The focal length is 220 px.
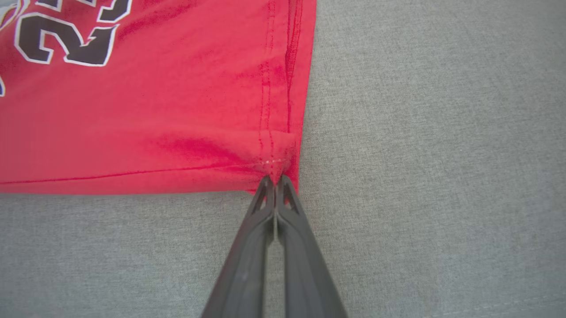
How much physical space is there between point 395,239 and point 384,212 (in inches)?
0.61

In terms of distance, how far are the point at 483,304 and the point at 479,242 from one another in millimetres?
33

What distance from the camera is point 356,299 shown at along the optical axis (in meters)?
0.115

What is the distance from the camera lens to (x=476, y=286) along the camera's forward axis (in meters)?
0.113

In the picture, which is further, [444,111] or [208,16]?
[208,16]

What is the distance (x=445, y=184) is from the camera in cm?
12.6

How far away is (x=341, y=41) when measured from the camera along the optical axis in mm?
164

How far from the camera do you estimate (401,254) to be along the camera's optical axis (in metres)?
0.118

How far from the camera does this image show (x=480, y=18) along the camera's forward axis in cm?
16.9

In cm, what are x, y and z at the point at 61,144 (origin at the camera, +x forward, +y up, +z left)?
(14.4, 0.9, 15.2)

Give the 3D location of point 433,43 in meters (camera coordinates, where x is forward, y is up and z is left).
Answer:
(0.160, 0.086, -0.115)

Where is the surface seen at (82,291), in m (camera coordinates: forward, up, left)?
(0.126, -0.083, 0.123)

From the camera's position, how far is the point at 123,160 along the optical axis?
140mm

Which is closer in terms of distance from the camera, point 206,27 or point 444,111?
point 444,111

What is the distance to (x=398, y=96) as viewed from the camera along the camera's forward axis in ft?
0.475

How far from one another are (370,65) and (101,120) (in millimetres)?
193

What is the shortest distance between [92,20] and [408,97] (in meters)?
0.256

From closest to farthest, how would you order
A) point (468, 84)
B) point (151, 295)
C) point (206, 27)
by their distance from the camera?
point (151, 295), point (468, 84), point (206, 27)

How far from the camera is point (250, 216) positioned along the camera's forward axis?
0.078m

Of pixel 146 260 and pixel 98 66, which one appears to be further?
pixel 98 66

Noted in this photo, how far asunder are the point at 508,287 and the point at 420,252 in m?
0.054

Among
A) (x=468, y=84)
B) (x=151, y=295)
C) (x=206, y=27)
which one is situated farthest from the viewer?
(x=206, y=27)

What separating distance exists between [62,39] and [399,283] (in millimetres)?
298
